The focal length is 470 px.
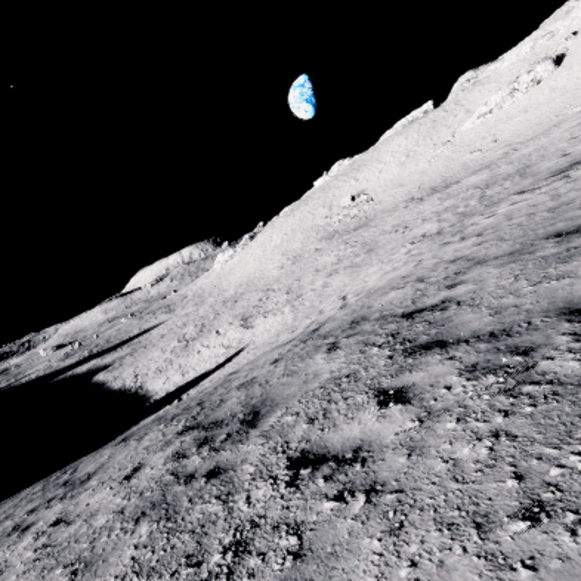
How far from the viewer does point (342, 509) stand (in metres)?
3.09

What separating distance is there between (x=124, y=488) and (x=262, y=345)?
78.9 ft

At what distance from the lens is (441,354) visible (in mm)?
4999

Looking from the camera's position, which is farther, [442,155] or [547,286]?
[442,155]

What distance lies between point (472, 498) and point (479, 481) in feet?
0.50

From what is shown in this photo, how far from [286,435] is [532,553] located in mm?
3172

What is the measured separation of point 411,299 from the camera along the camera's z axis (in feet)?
29.4

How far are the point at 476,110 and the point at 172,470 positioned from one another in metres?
68.0

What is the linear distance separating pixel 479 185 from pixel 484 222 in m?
20.9

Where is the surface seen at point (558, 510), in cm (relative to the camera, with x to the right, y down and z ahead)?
(126, 104, 223)

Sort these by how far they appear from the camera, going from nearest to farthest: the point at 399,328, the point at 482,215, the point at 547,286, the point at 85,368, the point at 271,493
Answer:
the point at 271,493, the point at 547,286, the point at 399,328, the point at 482,215, the point at 85,368

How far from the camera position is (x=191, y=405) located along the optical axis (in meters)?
11.2

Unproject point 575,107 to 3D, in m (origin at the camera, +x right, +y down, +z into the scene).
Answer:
(25.63, -16.48, 41.81)

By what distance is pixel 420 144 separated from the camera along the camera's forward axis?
67417mm

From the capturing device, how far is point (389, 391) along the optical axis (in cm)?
471

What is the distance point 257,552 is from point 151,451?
16.2 ft

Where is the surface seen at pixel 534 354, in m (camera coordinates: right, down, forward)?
(2.06, 0.53, 3.96)

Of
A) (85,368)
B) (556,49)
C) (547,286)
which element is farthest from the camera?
(85,368)

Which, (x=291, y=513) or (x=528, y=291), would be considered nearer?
(x=291, y=513)

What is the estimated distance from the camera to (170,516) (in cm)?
441

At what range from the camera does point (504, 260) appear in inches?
313

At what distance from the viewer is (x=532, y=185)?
2062cm

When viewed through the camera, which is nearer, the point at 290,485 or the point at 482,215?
the point at 290,485
